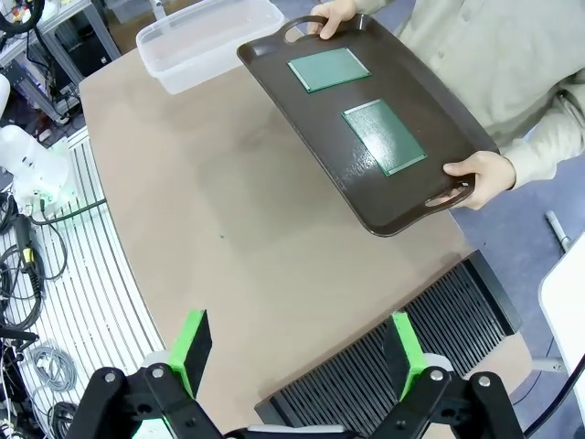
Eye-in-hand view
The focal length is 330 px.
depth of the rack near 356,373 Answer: 50.4 cm
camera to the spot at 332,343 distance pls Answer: 53.7 cm
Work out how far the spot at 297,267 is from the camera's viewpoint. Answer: 57.6 cm
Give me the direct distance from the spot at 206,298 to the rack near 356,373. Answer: 29.3 cm
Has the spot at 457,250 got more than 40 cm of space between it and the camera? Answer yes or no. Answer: yes
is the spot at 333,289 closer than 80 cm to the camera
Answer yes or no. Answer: yes
